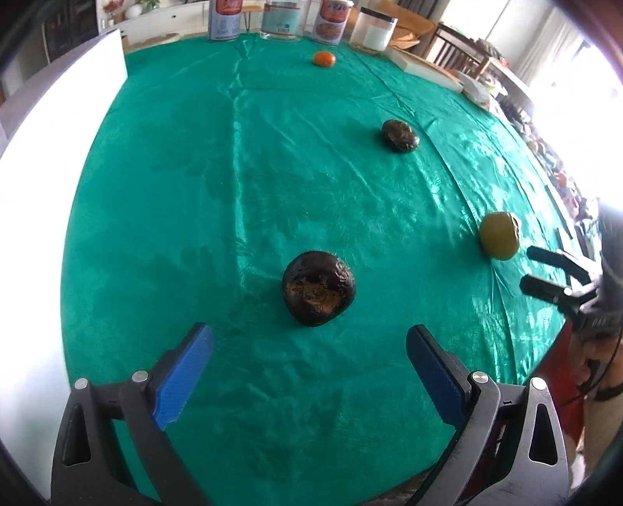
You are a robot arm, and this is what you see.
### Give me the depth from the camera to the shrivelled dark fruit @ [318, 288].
It's roughly 12.5 centimeters from the lens.

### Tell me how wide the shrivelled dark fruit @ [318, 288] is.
Maybe 4.0 centimeters.

